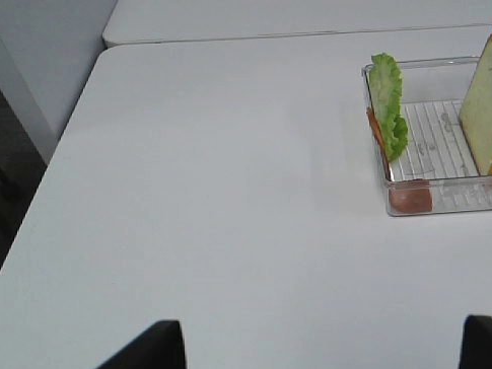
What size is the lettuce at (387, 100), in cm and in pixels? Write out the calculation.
Physical size ≈ 10.6 cm
Opposite edges: (382, 54), (394, 161)
Apparent size = √((394 - 382)² + (161 - 54)²) = 108 px
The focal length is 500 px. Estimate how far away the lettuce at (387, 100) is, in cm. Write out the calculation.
Depth = focal length × physical size / apparent size = 500 × 10.6 / 108 = 49.1 cm
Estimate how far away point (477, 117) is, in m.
0.51
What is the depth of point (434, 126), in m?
0.56
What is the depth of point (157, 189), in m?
0.50
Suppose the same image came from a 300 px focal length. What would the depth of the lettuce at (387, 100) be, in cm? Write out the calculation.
Depth = focal length × physical size / apparent size = 300 × 10.6 / 108 = 29.4 cm
